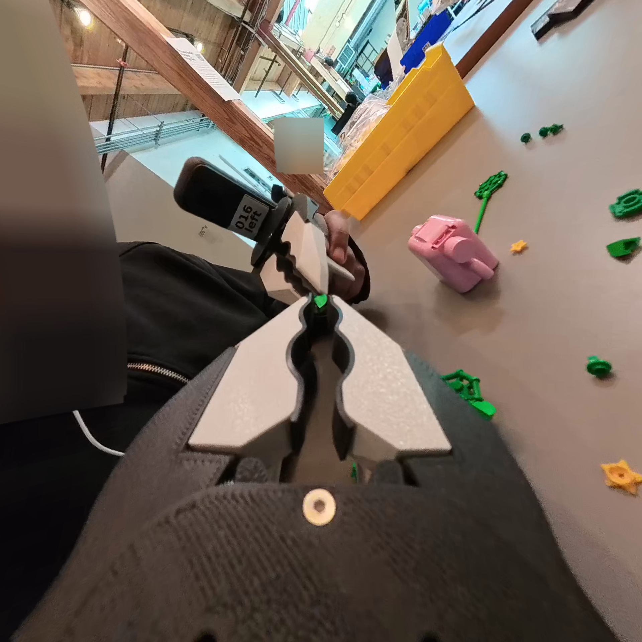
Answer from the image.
As the crow flies, the yellow bin at <399, 145> to the pink block build at <455, 253> is 415 millimeters.
The spot at <622, 397> and the spot at <153, 105> are 5774 millimeters apart.
From the lens, the yellow bin at <399, 145> is about 486 millimeters away.
